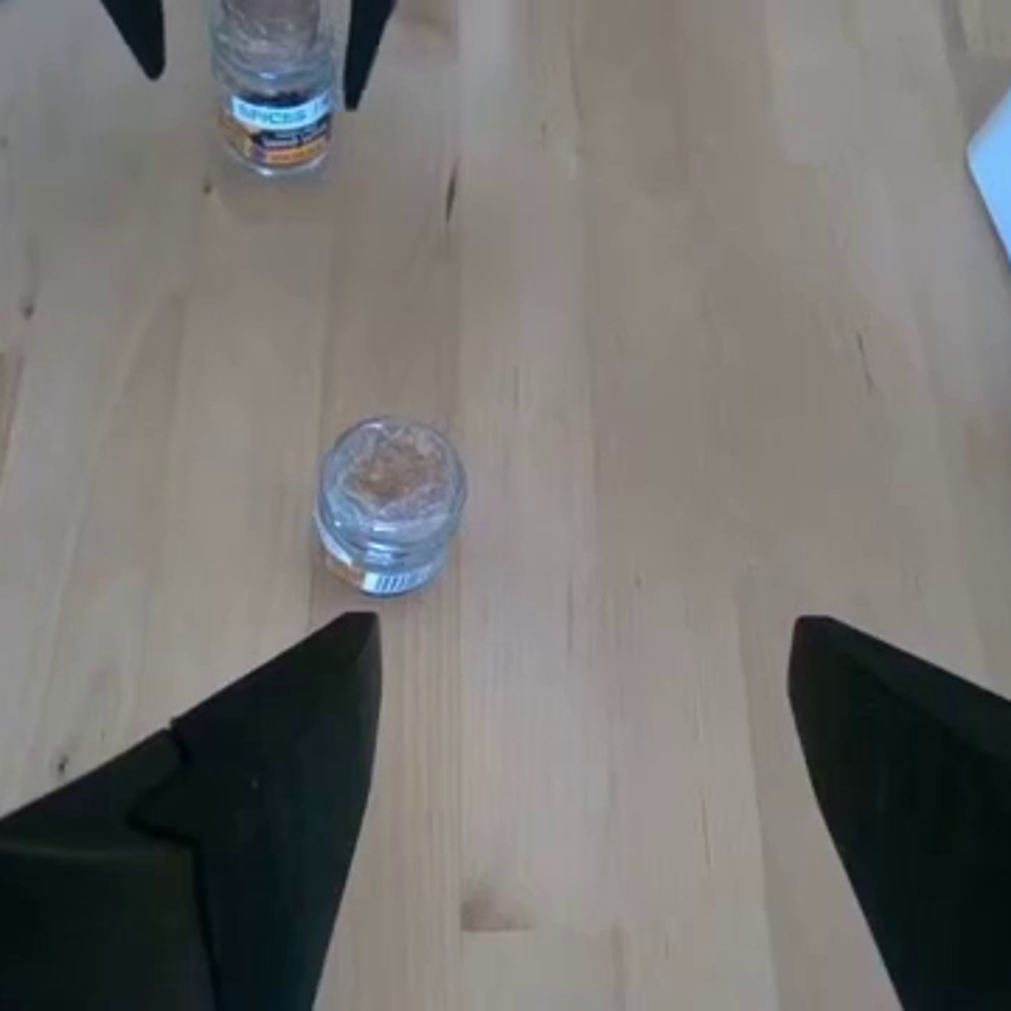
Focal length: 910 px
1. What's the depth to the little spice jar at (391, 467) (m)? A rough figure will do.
0.24 m from the camera.
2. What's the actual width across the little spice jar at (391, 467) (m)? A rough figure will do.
0.04 m or so.
